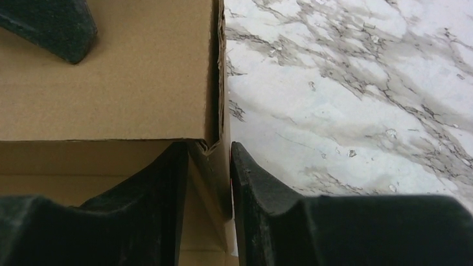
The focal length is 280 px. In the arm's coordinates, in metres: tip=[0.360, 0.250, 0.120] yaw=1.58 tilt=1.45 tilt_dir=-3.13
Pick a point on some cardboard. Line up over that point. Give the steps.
Cardboard: pixel (57, 126)
Where the gripper would land: (208, 148)
Offset right in the image ≈ -0.038 m
Offset up in the image ≈ -0.025 m (measured in the arm's xy plane; from this camera angle, the point appears above the landing spot)
Image right, in the arm's axes = (cos(yaw), sin(yaw)) = (cos(1.58), sin(1.58)) = (-0.009, 1.000)
Image up, in the arm's axes = (-sin(yaw), cos(yaw)) = (-1.000, -0.009)
Move = offset right · image right + offset up · image up = -0.038 · (-0.009, 1.000) + (-0.025) · (-1.000, -0.009) = (0.025, -0.038) m
Goal = tip + move = (0.360, 0.250) + (0.025, -0.038) = (0.385, 0.212) m
Length of the move = √(0.025² + (-0.038)²) = 0.045 m
Already lined up (within 0.02 m)? 0.045 ≥ 0.02, so no
